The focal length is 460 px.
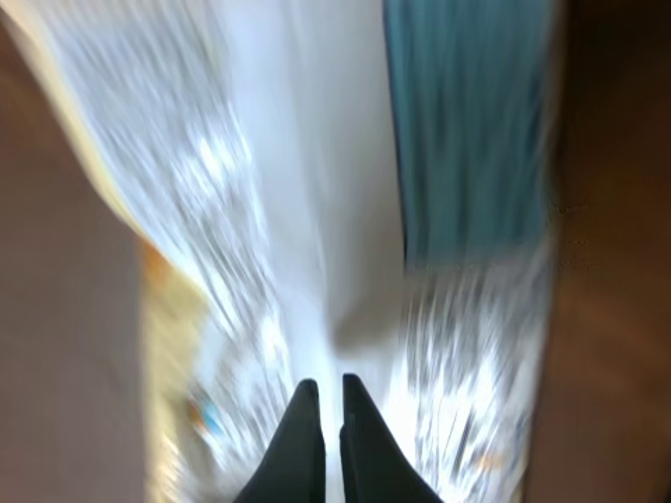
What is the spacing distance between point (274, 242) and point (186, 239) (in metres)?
0.03

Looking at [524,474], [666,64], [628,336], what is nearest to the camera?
[666,64]

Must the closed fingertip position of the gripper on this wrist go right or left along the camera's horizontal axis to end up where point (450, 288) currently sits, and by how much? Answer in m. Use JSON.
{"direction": "right", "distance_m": 0.042}

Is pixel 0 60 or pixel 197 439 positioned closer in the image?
pixel 0 60

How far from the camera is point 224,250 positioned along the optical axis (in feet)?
0.51

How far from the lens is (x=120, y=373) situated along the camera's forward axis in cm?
17.7

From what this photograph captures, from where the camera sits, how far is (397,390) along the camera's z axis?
165 mm

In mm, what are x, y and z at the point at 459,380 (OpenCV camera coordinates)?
(43, 46, 162)

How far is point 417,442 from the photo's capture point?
17.1 centimetres

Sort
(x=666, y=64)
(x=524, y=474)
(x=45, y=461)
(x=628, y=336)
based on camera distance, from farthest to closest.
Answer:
(x=45, y=461), (x=524, y=474), (x=628, y=336), (x=666, y=64)

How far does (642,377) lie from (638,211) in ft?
0.19

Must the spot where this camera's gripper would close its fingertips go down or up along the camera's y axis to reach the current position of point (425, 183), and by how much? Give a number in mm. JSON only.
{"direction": "up", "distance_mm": 55}

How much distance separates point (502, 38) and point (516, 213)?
51mm

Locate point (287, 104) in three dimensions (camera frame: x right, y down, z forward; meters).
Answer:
(-0.015, -0.045, 0.137)

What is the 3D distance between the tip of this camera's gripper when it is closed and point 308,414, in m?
0.02

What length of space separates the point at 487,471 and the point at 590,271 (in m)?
0.08

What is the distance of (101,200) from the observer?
0.509ft

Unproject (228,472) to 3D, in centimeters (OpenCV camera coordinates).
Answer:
(-4.5, 9.2, 18.7)

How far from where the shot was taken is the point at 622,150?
0.439 ft

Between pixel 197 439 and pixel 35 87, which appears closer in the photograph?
pixel 35 87

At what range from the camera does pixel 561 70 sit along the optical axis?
0.13 metres

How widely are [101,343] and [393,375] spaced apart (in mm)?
113

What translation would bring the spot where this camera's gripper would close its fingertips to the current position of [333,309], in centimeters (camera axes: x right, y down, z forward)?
(0.3, -1.4, 6.3)

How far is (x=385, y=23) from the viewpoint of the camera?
12.8 cm

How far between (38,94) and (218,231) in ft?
0.25

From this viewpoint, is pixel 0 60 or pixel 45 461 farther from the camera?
pixel 45 461

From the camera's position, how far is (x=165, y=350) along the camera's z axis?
171 mm
